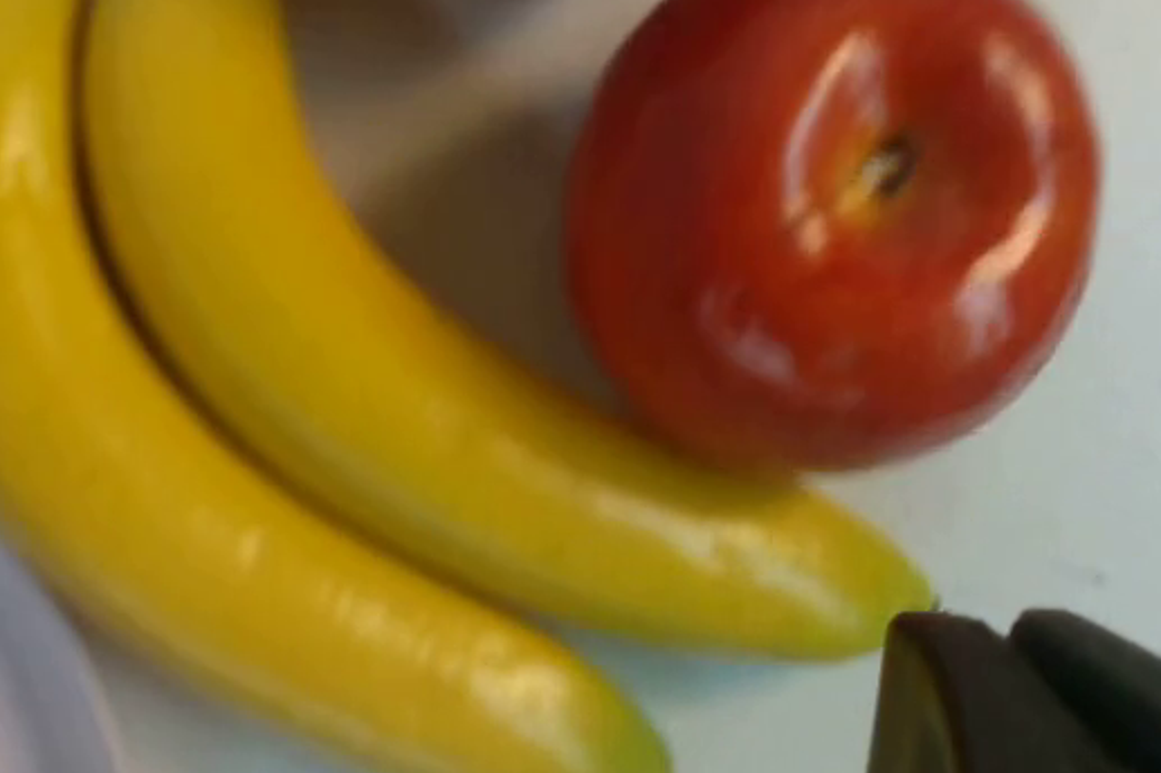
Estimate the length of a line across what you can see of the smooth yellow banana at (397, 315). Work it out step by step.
True size ≈ 14.9 cm
Opposite edges: (99, 4), (715, 648)
Size in pixels = √((715 − 99)² + (648 − 4)²) = 891 px
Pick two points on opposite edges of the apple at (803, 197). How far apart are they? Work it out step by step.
True size ≈ 7.6 cm
Opposite edges: (569, 197), (1096, 197)
Size in pixels = 1096 − 569 = 527 px
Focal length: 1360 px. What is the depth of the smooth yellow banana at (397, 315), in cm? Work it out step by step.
Distance from the camera = focal length × true size ÷ size in pixels = 1360 × 14.9 ÷ 891 = 22.7 cm
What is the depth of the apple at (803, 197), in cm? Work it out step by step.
Distance from the camera = focal length × true size ÷ size in pixels = 1360 × 7.6 ÷ 527 = 19.6 cm
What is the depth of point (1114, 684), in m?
0.098
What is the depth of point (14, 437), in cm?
21.1
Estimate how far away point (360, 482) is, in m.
0.218
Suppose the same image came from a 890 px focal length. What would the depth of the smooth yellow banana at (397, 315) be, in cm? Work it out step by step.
Distance from the camera = focal length × true size ÷ size in pixels = 890 × 14.9 ÷ 891 = 14.9 cm
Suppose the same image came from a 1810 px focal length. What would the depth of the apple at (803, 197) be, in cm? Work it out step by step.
Distance from the camera = focal length × true size ÷ size in pixels = 1810 × 7.6 ÷ 527 = 26.1 cm
